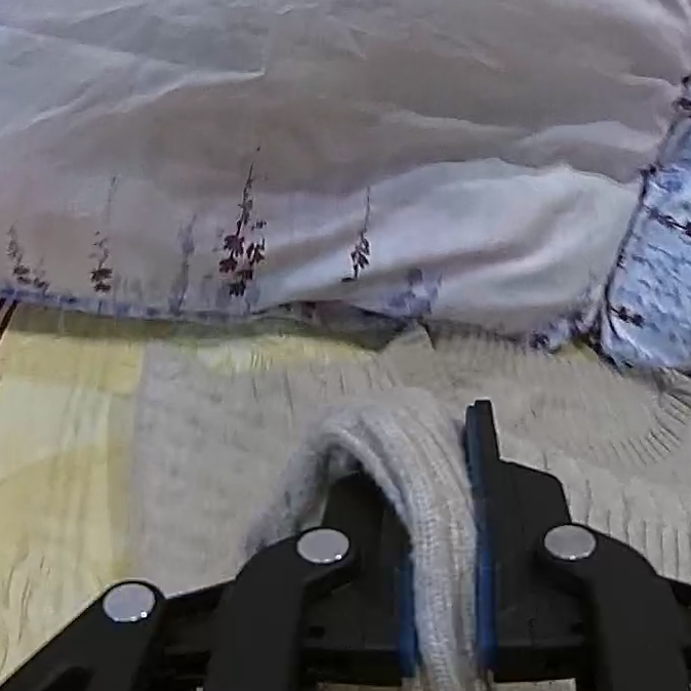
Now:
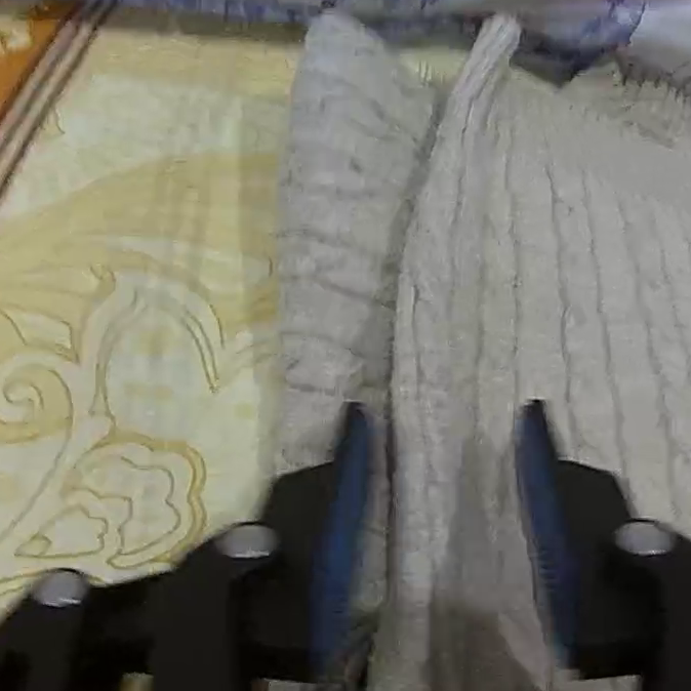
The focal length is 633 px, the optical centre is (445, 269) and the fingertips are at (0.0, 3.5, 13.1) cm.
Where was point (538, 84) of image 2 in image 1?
[359, 354]
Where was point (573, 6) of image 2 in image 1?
[376, 289]
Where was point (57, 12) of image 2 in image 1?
out of view
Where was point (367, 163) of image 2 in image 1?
[183, 465]
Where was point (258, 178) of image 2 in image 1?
[122, 467]
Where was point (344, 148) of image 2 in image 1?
[166, 457]
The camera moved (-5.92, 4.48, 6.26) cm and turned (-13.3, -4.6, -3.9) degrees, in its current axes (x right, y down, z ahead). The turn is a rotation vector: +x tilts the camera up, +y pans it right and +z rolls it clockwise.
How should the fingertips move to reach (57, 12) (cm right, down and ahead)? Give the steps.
Match in image 1: out of view, so can't triangulate
Estimated depth ≈ 19.2 cm
Right of the camera ≈ -14.7 cm
Down from the camera ≈ -9.7 cm
Offset = (right, down, depth) - fingertips = (-14.7, -9.7, 19.2) - (0.0, 3.5, 13.1) = (-14.7, -13.2, 6.1) cm
If I closed now, would that point be between the fingertips? no
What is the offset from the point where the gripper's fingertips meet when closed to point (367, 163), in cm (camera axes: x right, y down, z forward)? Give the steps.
Match in image 1: (183, 465)
Lens distortion: too large to triangulate
Estimated depth ≈ 15.9 cm
Right of the camera = (x - centre x) · depth / focal length = (367 - 445) · 15.9 / 633 = -2.0 cm
Down from the camera = (y - centre y) · depth / focal length = (163 - 269) · 15.9 / 633 = -2.7 cm
Offset = (right, down, depth) - fingertips = (-2.0, -2.7, 15.9) - (0.0, 3.5, 13.1) = (-2.0, -6.2, 2.8) cm
If I closed now, would that point be between the fingertips? no
